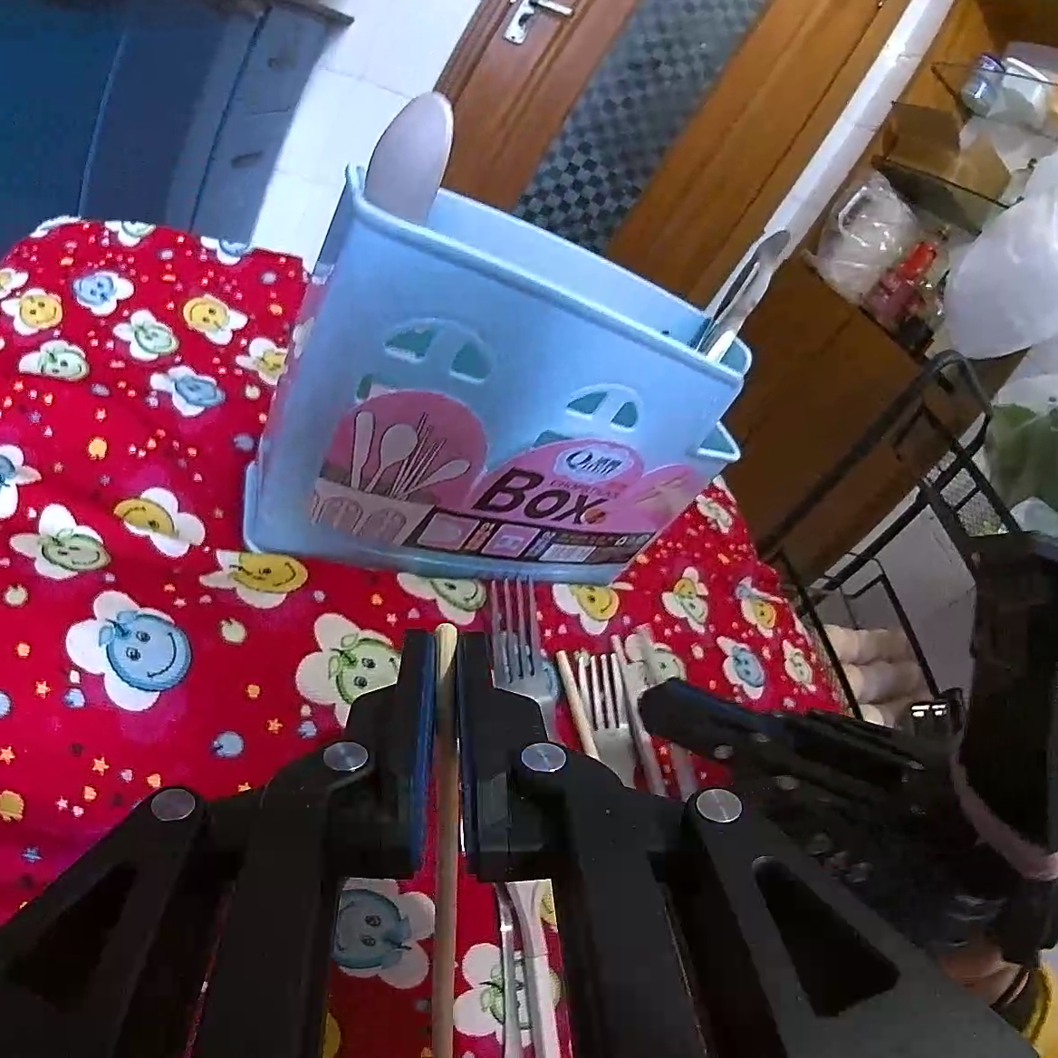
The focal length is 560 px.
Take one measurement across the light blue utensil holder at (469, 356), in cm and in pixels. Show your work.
Real size ≈ 14.1 cm
Edges: (456, 577), (564, 241)
Size in pixels = √((564 - 456)² + (577 - 241)²) = 353 px
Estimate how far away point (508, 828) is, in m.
0.069
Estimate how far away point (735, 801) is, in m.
0.065
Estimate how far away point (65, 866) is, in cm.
9.9
